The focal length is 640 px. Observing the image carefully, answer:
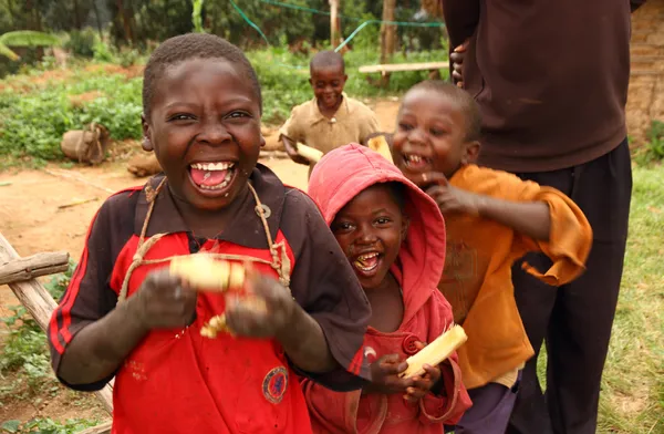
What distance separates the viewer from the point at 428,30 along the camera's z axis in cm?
2105

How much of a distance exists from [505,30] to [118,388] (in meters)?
1.57

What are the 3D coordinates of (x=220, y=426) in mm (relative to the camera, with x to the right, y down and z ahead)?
(-220, 414, 1259)

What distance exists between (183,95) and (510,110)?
127 centimetres

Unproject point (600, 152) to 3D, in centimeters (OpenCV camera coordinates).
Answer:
(89, -21, 210)

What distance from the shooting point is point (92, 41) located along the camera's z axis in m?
19.7

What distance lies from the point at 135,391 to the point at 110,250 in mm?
286

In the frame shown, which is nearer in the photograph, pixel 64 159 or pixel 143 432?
pixel 143 432

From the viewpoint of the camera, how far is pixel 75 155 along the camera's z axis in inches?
346

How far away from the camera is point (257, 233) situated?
125 centimetres

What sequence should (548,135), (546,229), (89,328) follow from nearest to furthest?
1. (89,328)
2. (546,229)
3. (548,135)

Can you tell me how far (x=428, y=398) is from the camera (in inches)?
70.4

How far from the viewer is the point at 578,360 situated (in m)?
2.36

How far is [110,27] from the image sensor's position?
20734 millimetres

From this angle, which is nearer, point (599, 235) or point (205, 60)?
point (205, 60)

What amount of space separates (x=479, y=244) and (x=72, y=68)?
46.8 feet

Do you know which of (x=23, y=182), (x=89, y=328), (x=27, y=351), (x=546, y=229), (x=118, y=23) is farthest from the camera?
(x=118, y=23)

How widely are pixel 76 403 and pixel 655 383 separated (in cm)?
277

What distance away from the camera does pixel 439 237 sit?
1848mm

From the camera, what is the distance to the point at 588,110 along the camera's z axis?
2.06 meters

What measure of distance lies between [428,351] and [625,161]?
1.05m

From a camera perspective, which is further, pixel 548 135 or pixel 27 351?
pixel 27 351

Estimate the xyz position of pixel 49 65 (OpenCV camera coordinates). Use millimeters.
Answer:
(-6685, -3571, 15078)
